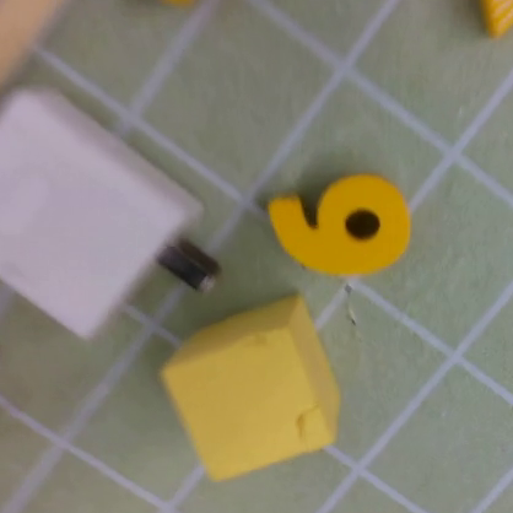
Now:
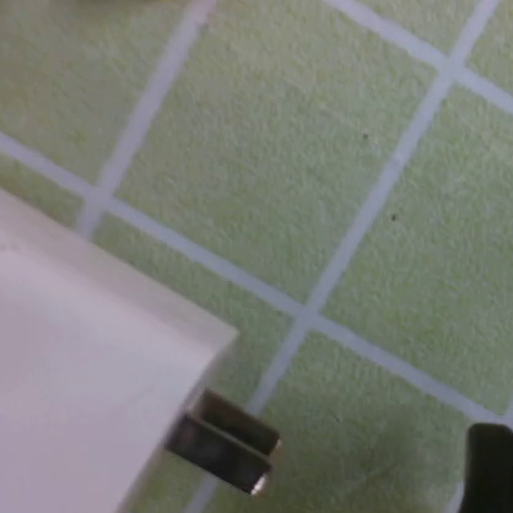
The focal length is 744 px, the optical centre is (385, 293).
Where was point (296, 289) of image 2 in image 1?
[239, 186]
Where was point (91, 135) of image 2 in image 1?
[129, 80]
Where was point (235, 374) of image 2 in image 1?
[199, 231]
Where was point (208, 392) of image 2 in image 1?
[181, 235]
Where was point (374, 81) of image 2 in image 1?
[297, 71]
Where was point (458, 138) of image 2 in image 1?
[342, 111]
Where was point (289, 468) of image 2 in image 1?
[225, 289]
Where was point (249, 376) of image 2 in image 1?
[207, 233]
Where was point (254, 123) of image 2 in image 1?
[225, 86]
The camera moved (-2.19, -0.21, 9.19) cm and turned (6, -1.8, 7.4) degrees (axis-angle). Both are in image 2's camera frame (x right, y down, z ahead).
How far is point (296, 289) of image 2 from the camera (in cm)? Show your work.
In image 1: (239, 186)
Lens distortion: small
With the camera's turn undone = (239, 186) rotated by (-6, 1.8, -7.4) degrees = (257, 283)
Parallax in x = 257 - 296 = -39 px
Pixels from centre = 257 - 385 = -128 px
Depth = (focal length × move right - pixels from centre × move ahead) / parallax = (744 × (-2.19) - (-128) × 9.19) / (-39) = (-1629.36 - (-1176.32)) / (-39) = -453.04 / (-39) = 11.6 cm
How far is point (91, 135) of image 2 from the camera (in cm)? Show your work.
In image 1: (129, 80)
Lens distortion: small
With the camera's turn undone = (129, 80) rotated by (-6, 1.8, -7.4) degrees = (141, 196)
Parallax in y = 196 - 135 = 61 px
Pixels from centre = 196 - 293 = -97 px
Depth = (focal length × move down - pixels from centre × move ahead) / parallax = (744 × (-0.21) - (-97) × 9.19) / 61 = (-156.24 - (-891.43)) / 61 = 735.19 / 61 = 12.1 cm
